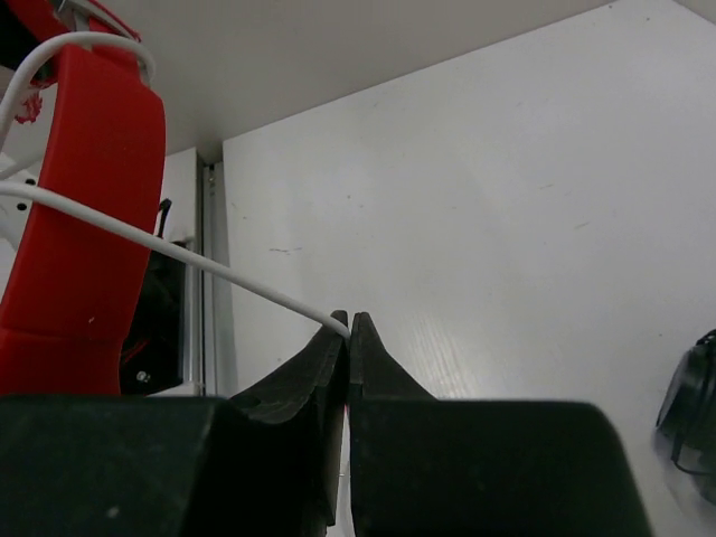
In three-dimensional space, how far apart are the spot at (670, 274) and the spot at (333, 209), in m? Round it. approx. 0.35 meters
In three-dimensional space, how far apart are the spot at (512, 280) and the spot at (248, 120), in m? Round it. approx. 0.47 meters
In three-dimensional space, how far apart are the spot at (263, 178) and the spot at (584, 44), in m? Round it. approx. 0.49 meters
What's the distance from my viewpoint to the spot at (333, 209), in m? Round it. approx. 0.54 meters
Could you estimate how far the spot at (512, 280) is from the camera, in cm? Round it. approx. 42 centimeters
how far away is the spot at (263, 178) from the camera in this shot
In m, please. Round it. approx. 0.60 meters
